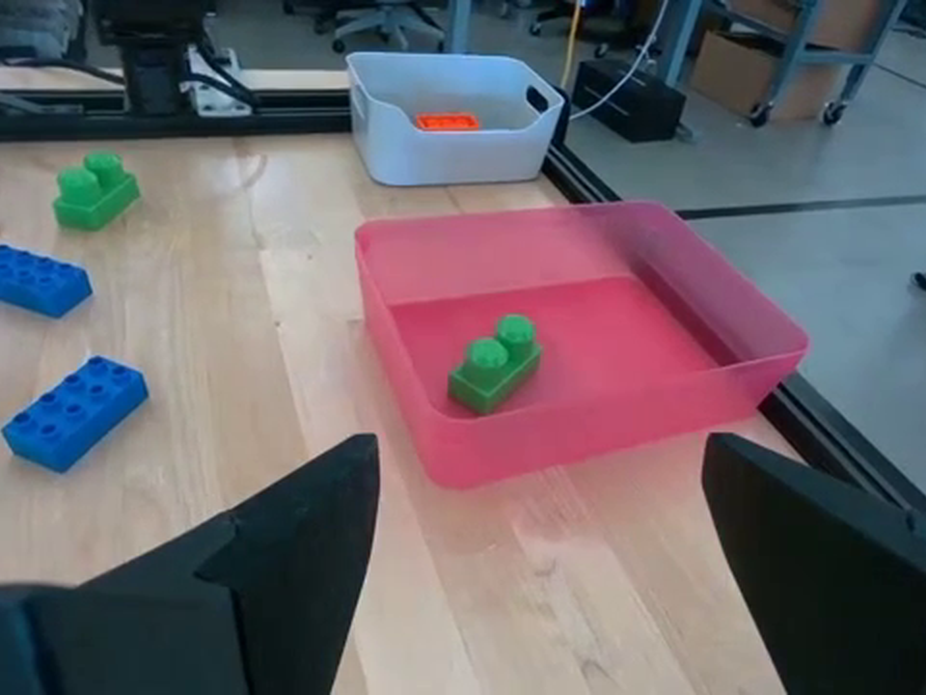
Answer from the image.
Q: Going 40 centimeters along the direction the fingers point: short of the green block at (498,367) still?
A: nope
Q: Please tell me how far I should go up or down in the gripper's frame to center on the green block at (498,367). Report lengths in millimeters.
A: down by 82 millimeters
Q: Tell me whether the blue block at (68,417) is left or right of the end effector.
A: left
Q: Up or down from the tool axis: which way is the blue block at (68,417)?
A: down
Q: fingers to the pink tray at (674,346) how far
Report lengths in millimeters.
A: 370 millimeters
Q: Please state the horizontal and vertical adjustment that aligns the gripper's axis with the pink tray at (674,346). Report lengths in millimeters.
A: right by 130 millimeters, down by 101 millimeters
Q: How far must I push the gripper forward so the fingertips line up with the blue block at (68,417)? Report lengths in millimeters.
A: 183 millimeters
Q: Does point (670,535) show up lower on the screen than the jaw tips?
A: yep
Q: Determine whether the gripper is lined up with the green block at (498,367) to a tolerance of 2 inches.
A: nope
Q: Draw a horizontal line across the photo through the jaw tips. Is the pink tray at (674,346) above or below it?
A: above
